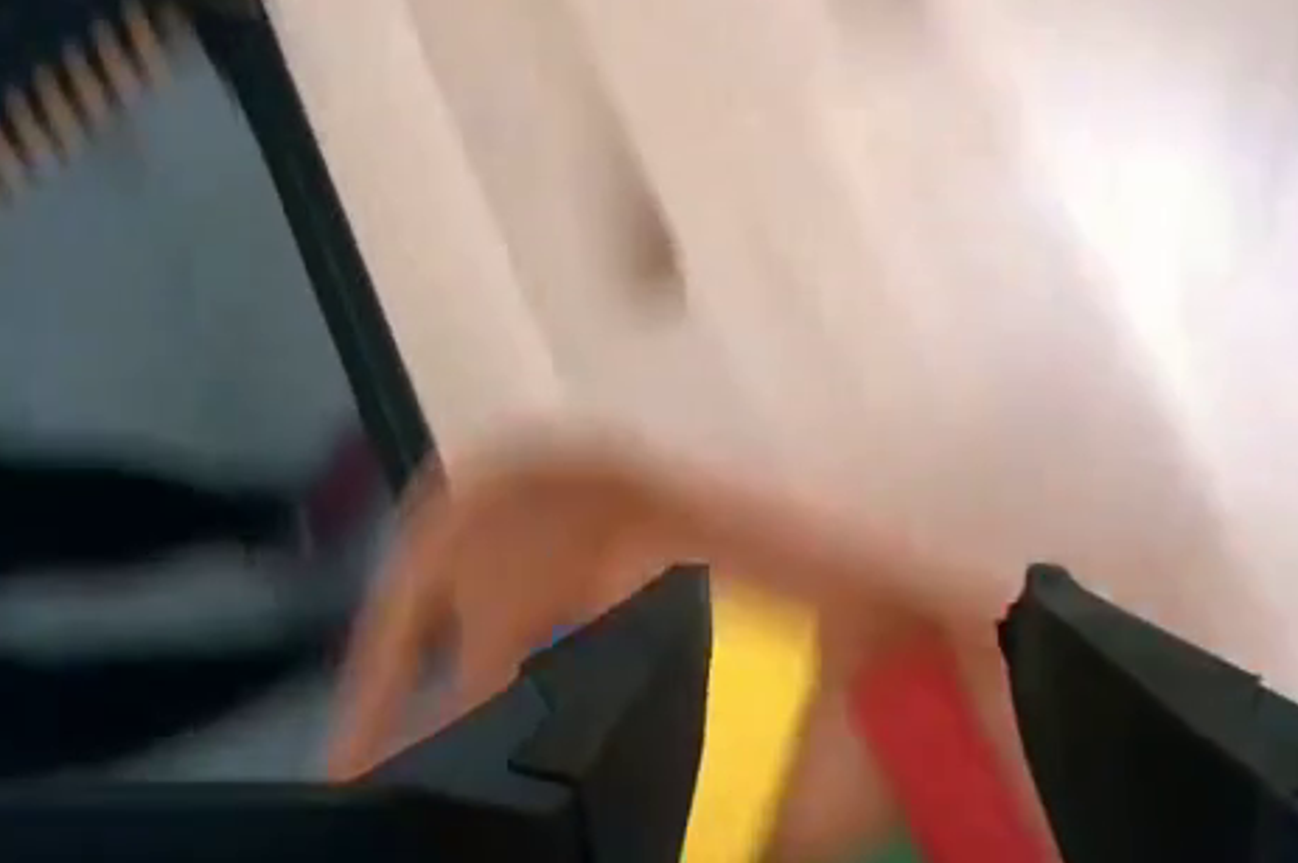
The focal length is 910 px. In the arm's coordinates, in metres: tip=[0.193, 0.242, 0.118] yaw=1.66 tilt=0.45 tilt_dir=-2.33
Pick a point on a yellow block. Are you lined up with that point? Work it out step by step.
Yellow block: at (761, 668)
Where the gripper would land: (976, 502)
Gap right in the picture ≈ -0.049 m
Gap up in the picture ≈ -0.040 m
Picture right, in the arm's axes = (cos(yaw), sin(yaw)) = (cos(1.66), sin(1.66)) = (-0.089, 0.996)
Picture up, in the arm's axes = (-sin(yaw), cos(yaw)) = (-0.996, -0.089)
Move = gap right × picture right + gap up × picture up = -0.049 × (-0.089, 0.996) + (-0.040) × (-0.996, -0.089) = (0.044, -0.045) m
New position = tip + move = (0.193, 0.242) + (0.044, -0.045) = (0.237, 0.197) m
Length of the move = √(0.044² + (-0.045)²) = 0.063 m
Lined up (within 0.02 m)? 0.063 ≥ 0.02, so no
